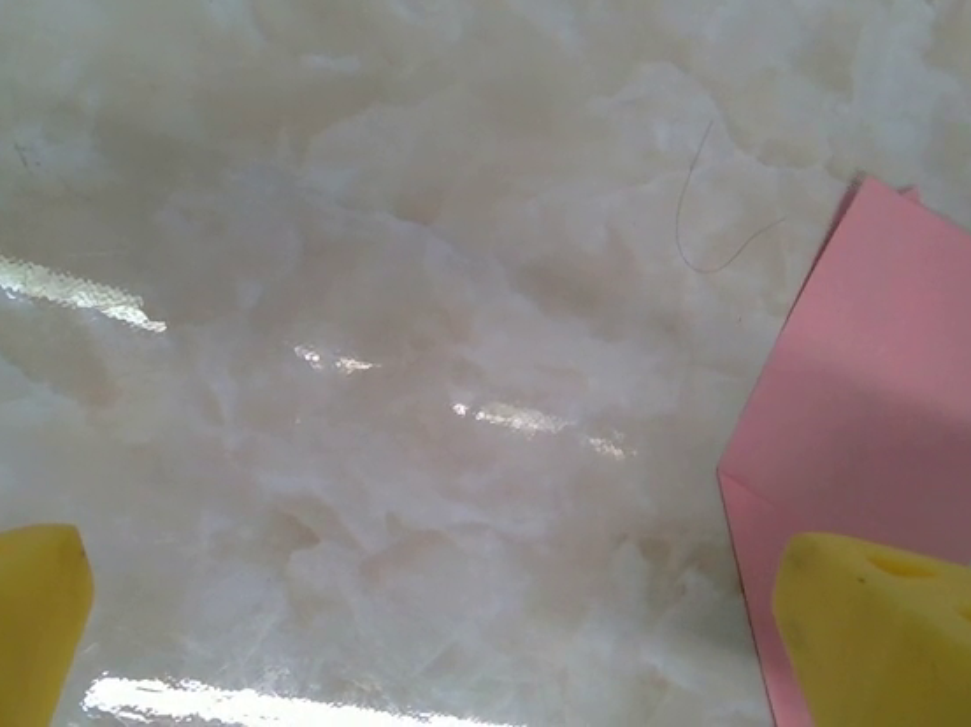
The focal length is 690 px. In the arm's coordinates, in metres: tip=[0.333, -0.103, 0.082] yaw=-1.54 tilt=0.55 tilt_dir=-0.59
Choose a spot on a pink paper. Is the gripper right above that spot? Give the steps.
Pink paper: pixel (866, 438)
Where the gripper would land: (332, 456)
Error right in the picture ≈ 0.158 m
Error up in the picture ≈ -0.005 m (as if seen from straight overhead; perspective puts the point's pixel above the landing spot)
Picture right, in the arm's axes = (cos(yaw), sin(yaw)) = (cos(-1.54), sin(-1.54)) = (0.031, -1.000)
Picture up, in the arm's axes = (-sin(yaw), cos(yaw)) = (1.000, 0.031)
Move = error right × picture right + error up × picture up = 0.158 × (0.031, -1.000) + (-0.005) × (1.000, 0.031) = (0.000, -0.158) m
New position = tip + move = (0.333, -0.103) + (0.000, -0.158) = (0.333, -0.261) m
Distance to move = √(0.000² + (-0.158)²) = 0.158 m
Lined up (within 0.02 m)? 0.158 ≥ 0.02, so no
